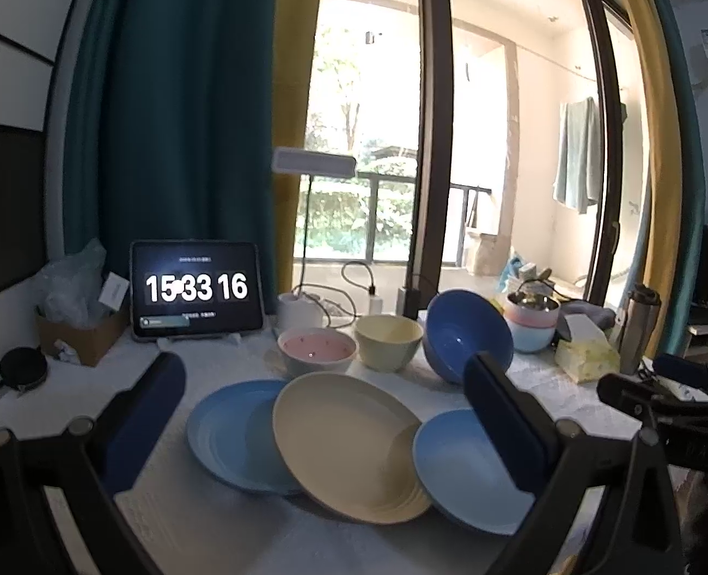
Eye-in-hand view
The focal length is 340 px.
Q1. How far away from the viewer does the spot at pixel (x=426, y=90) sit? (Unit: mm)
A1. 665

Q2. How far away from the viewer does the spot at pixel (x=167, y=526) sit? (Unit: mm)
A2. 198

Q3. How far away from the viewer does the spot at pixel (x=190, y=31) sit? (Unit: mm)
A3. 417

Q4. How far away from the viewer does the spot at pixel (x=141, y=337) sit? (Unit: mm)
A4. 470

